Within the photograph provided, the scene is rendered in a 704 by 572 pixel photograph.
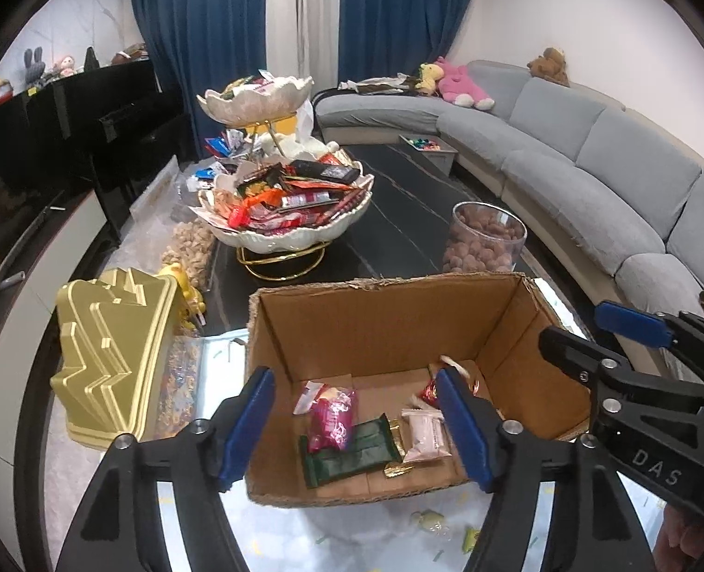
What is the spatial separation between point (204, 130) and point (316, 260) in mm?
2254

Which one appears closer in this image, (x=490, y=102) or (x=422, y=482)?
(x=422, y=482)

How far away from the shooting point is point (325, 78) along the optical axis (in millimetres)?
1931

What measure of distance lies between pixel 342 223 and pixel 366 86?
5.756 ft

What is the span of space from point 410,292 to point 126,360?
0.26m

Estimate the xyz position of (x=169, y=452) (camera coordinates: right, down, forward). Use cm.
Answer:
(-5.4, 4.8, 6.1)

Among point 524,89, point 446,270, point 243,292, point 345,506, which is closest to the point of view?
point 345,506

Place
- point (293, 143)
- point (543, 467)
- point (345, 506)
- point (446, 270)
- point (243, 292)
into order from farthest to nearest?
point (293, 143)
point (243, 292)
point (446, 270)
point (345, 506)
point (543, 467)

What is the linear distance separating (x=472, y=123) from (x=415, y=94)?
0.73m

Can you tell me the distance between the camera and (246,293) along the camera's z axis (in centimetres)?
41.3

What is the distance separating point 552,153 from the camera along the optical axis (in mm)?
1138

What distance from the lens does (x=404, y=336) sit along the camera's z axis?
0.26 metres

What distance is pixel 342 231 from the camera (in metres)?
0.38

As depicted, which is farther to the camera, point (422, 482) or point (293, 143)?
point (293, 143)

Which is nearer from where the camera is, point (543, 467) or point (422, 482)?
point (543, 467)

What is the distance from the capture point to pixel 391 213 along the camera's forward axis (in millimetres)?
569

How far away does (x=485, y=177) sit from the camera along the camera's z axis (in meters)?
1.26

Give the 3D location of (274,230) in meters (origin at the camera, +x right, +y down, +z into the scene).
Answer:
(-0.101, -0.073, 0.357)

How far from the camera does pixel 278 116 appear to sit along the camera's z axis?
37.7 centimetres

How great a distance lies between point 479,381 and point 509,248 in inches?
6.22

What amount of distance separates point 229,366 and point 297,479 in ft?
0.54

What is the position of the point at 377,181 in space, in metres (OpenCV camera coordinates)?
(0.062, -0.260, 0.678)

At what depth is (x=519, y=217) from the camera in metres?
1.10
